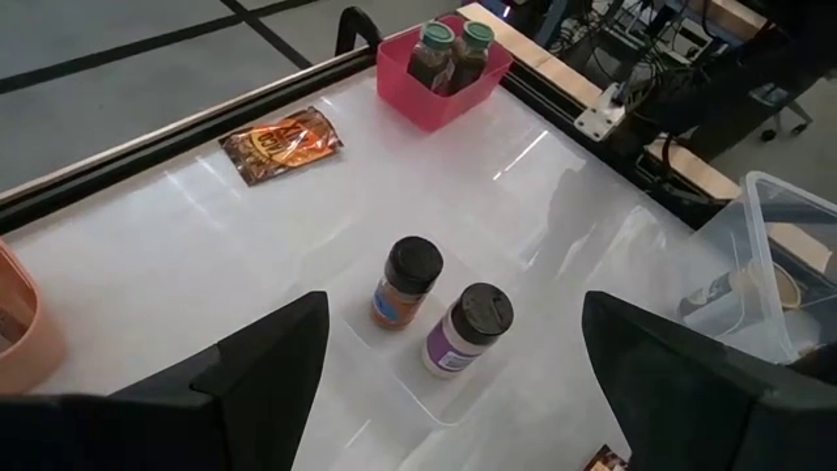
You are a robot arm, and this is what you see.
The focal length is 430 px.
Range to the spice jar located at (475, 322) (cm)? ~31.9 centimeters.
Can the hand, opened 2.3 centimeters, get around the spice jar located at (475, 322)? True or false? False.
